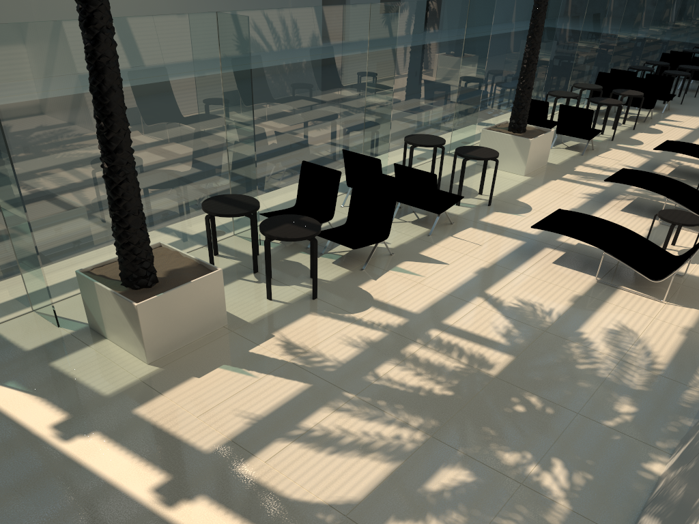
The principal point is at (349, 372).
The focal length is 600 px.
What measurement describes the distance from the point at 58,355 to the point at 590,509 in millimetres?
4911

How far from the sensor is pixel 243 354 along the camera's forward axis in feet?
19.2

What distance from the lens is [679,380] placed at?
579 cm

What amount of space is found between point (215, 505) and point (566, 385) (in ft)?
11.2

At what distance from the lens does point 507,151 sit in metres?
10.9

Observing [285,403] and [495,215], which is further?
[495,215]

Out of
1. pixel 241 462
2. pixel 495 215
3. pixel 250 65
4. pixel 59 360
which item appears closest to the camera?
pixel 241 462

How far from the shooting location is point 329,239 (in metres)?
7.37

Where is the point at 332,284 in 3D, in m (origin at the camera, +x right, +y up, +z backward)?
(-0.21, 1.06, -7.14)

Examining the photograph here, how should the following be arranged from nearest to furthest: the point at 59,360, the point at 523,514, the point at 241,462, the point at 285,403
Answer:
1. the point at 523,514
2. the point at 241,462
3. the point at 285,403
4. the point at 59,360

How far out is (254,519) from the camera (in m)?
4.20

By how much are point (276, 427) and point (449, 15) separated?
856cm

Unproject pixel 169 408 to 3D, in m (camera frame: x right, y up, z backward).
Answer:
(-1.56, -0.31, -5.15)

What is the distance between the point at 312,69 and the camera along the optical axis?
26.7 ft

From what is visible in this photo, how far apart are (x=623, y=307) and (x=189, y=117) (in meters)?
5.52

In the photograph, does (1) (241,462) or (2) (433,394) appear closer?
(1) (241,462)

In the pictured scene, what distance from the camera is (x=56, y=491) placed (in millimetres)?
4334

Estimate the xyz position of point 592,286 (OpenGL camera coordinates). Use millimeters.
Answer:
(3002, 1070, -7363)

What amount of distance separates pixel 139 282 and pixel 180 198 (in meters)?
2.16

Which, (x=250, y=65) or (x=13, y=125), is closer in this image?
(x=13, y=125)

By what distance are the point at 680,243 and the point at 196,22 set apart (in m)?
7.05

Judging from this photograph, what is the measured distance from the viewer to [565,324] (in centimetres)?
658

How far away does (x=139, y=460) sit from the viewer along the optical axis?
463 centimetres
